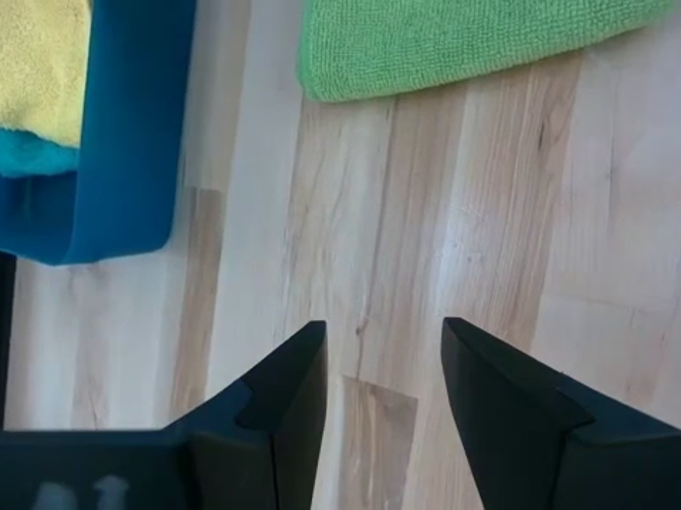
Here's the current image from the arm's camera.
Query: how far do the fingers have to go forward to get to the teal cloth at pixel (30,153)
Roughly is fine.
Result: 23 centimetres
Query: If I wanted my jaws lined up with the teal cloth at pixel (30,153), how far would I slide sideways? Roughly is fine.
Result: 23 centimetres left
